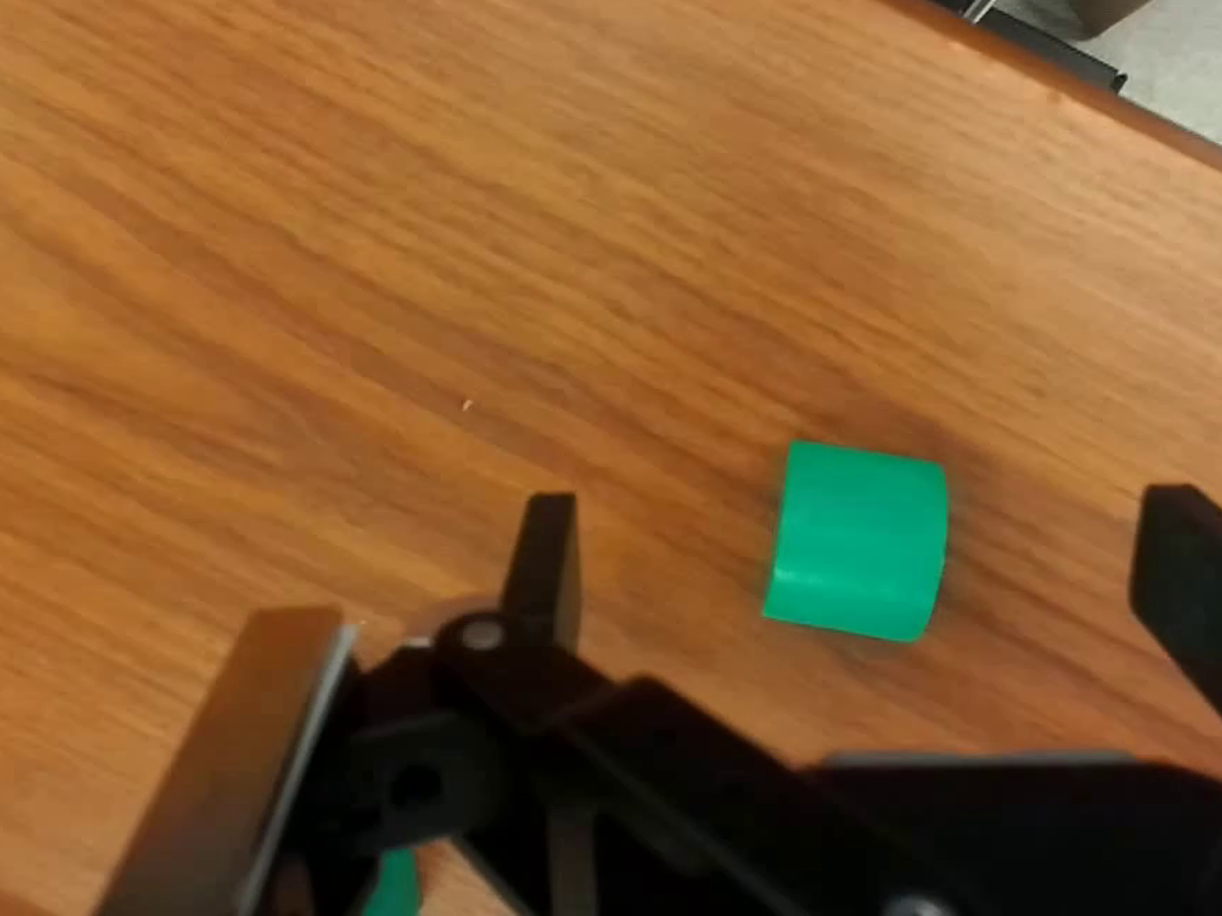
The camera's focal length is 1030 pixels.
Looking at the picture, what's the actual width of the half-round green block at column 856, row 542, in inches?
Just about 1.2 inches.

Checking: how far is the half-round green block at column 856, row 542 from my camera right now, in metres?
Somewhere near 0.185 metres.

